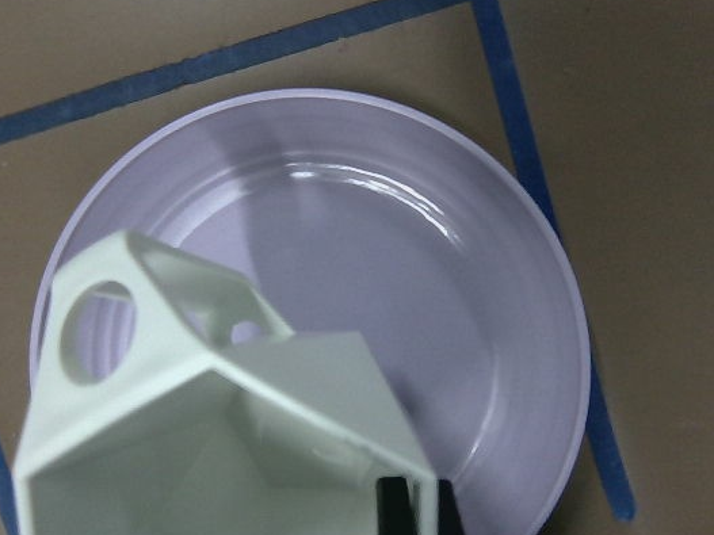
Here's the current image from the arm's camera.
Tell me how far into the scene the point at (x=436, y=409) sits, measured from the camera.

241 mm from the camera.

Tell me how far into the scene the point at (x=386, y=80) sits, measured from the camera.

242 mm from the camera.

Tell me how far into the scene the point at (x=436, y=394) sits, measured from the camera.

241 mm from the camera.

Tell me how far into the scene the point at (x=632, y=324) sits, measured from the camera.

242 mm from the camera.

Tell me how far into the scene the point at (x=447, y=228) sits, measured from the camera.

236 mm from the camera.

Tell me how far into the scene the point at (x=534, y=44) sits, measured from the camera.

238 mm from the camera.

